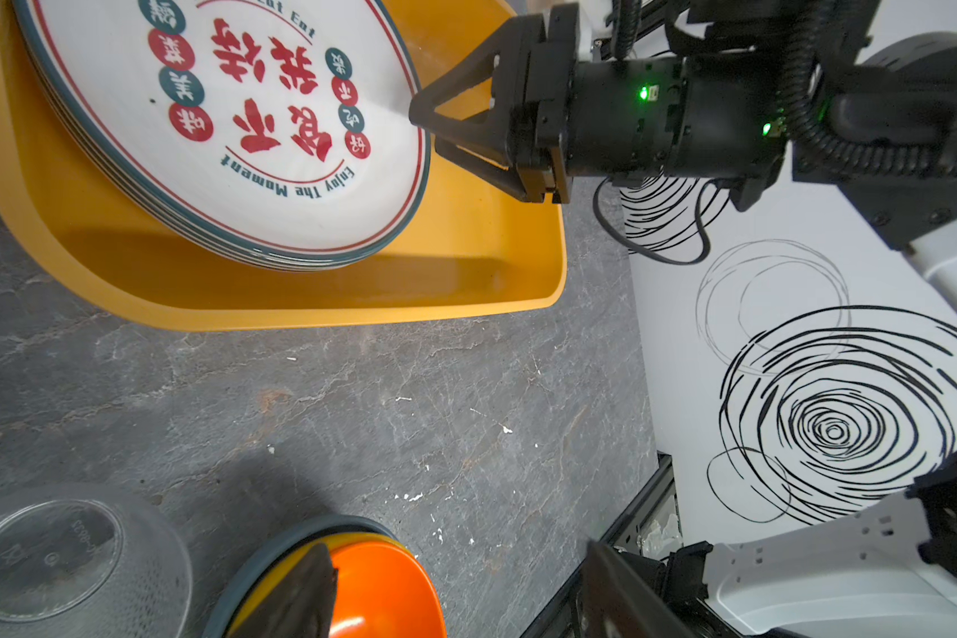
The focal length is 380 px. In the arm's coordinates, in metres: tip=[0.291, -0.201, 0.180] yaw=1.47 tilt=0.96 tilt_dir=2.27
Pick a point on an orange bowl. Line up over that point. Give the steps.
Orange bowl: at (388, 627)
Going straight down, the gripper lands at: (239, 477)
Offset right in the image ≈ 0.072 m
Offset up in the image ≈ -0.082 m
Image right, in the arm's axes = (cos(yaw), sin(yaw)) = (cos(1.47), sin(1.47)) = (0.101, 0.995)
Image up, in the arm's axes = (-sin(yaw), cos(yaw)) = (-0.995, 0.101)
Move = offset right × image right + offset up × image up = 0.072 × (0.101, 0.995) + (-0.082) × (-0.995, 0.101) = (0.089, 0.063) m
Goal = tip + move = (0.291, -0.201) + (0.089, 0.063) = (0.380, -0.138) m
Length of the move = √(0.089² + 0.063²) = 0.109 m
Lined up already (within 0.02 m)? 0.109 ≥ 0.02, so no
